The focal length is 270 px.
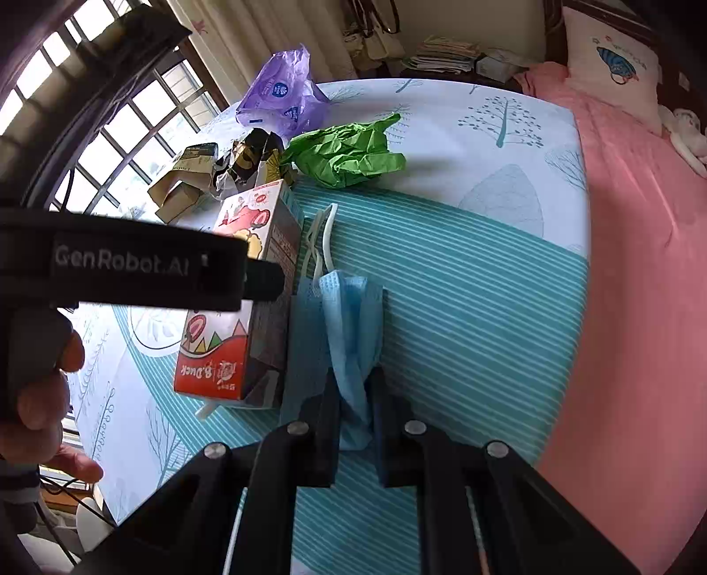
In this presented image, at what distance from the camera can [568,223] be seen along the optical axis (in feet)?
0.429

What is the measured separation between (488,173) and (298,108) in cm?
21.0

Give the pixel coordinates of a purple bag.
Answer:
(283, 95)

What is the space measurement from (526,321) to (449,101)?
0.254 m

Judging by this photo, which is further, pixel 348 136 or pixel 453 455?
pixel 348 136

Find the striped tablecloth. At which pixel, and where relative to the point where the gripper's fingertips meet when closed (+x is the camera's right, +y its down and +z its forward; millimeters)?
(464,288), offset (57, -45, 6)

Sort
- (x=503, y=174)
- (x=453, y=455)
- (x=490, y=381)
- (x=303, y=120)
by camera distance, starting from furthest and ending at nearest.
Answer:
(x=303, y=120) > (x=503, y=174) > (x=490, y=381) > (x=453, y=455)

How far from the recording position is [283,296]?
0.144 meters

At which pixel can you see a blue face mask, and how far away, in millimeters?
[348,335], 116 millimeters

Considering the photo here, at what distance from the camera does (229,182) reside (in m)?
0.184

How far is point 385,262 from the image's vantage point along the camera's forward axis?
155 millimetres

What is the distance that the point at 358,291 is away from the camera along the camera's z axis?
13.3cm

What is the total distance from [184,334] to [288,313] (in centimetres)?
6.0

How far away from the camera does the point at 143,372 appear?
0.590ft

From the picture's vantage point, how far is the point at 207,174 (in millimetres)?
239

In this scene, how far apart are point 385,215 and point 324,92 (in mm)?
303

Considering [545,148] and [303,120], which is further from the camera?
[303,120]

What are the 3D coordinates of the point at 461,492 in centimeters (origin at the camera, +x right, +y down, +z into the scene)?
(2.6, 4.5, 5.0)

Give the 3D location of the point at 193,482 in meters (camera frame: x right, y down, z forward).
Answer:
(-0.043, 0.048, 0.051)

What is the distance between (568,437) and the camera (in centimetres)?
8.7
